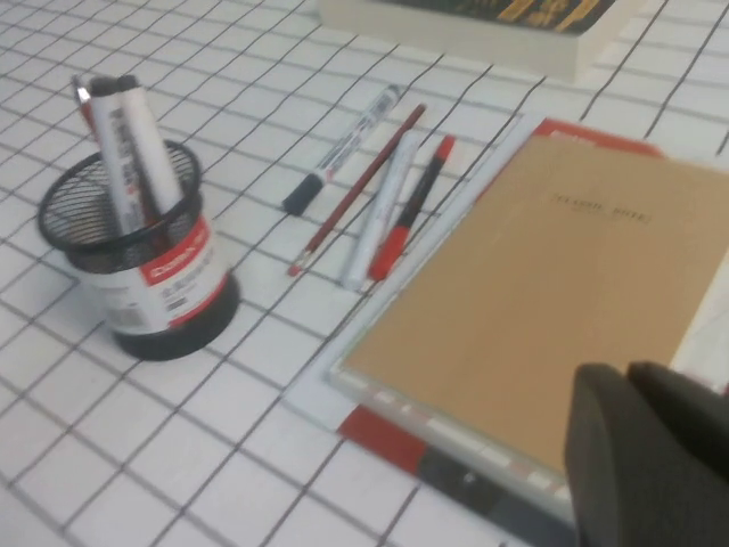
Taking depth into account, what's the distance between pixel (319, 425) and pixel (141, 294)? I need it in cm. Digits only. 12.1
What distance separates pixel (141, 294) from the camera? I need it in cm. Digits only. 38.0
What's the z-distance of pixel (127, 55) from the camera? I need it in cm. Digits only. 70.7
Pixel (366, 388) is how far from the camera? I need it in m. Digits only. 0.356
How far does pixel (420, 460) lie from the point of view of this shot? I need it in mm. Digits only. 339
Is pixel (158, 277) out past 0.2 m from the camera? yep
